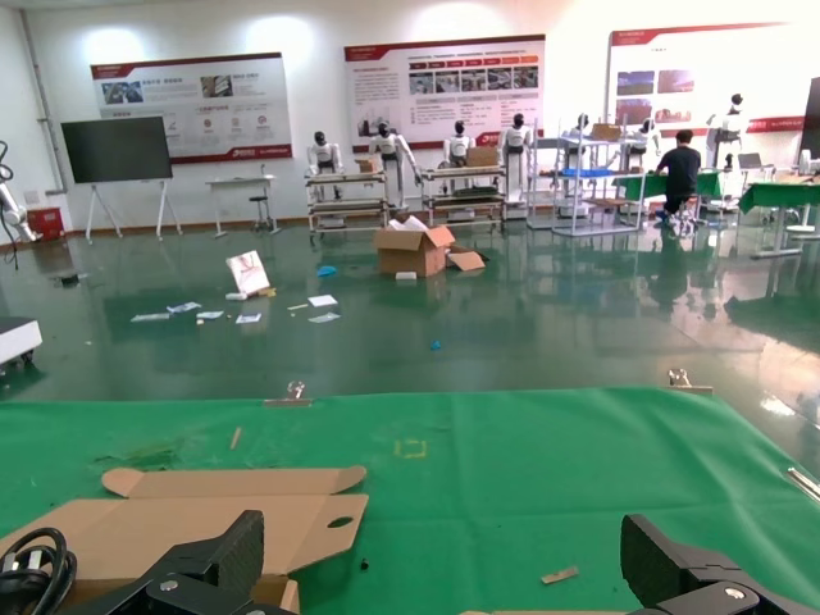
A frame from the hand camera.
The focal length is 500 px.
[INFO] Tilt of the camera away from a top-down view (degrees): 74 deg
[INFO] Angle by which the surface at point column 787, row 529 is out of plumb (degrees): 90 deg
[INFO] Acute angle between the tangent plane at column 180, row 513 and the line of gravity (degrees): 79 deg
